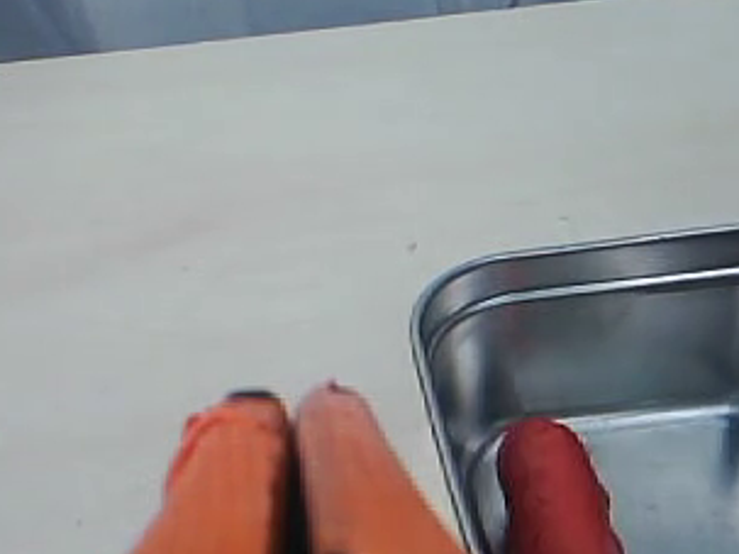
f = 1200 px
From this vantage point, how far off is the sausage located at (571, 533)? A rough figure will do.
approximately 329 millimeters
Let me know the depth of the point at (515, 79). A rough figure will do.
approximately 601 millimeters
please estimate depth for the point at (86, 264)
A rough figure will do.
approximately 491 millimeters
